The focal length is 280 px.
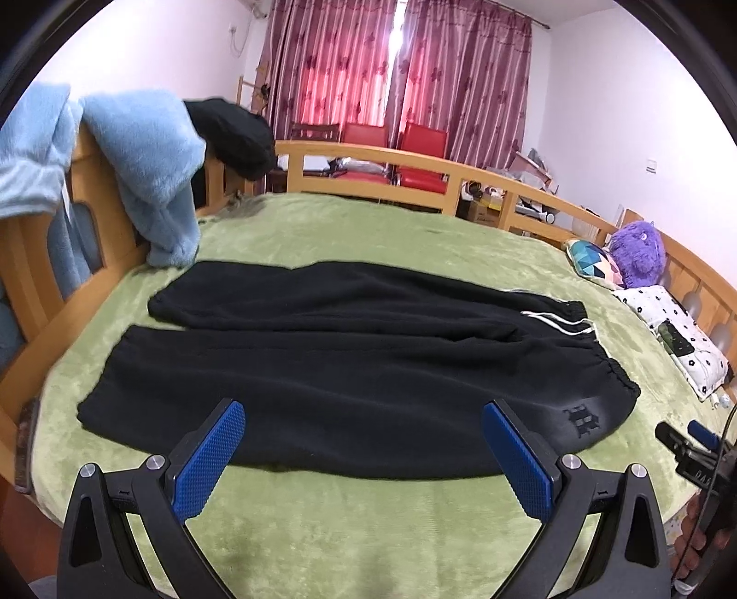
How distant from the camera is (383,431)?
289 mm

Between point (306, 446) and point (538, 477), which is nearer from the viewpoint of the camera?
point (538, 477)

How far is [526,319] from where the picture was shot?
529mm

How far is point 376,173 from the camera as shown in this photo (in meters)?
1.777

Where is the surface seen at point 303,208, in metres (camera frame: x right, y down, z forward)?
(-0.224, -0.407, 0.955)

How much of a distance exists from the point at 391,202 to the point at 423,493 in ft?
3.599

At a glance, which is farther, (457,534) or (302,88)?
(302,88)

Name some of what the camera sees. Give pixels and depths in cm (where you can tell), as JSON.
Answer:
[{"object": "wooden bed rail", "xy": [414, 165], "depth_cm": 98.6}, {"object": "green bed cover", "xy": [368, 526], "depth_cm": 21.1}, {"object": "purple plush toy", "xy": [638, 251]}, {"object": "black garment", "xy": [234, 139], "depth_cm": 62.4}, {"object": "light blue blanket", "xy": [148, 152]}]

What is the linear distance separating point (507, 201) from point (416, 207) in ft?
1.363

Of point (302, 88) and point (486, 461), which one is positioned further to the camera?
point (302, 88)

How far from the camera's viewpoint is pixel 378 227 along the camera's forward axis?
88.3cm

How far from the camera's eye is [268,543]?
7.09 inches

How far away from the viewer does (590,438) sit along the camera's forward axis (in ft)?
0.920

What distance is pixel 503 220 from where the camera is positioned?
1.104 metres

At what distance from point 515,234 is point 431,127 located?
4.977 ft

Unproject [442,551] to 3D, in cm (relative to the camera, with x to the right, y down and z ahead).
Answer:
(7.2, 21.6, 19.3)

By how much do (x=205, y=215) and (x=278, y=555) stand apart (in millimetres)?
962

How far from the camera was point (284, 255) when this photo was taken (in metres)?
0.655
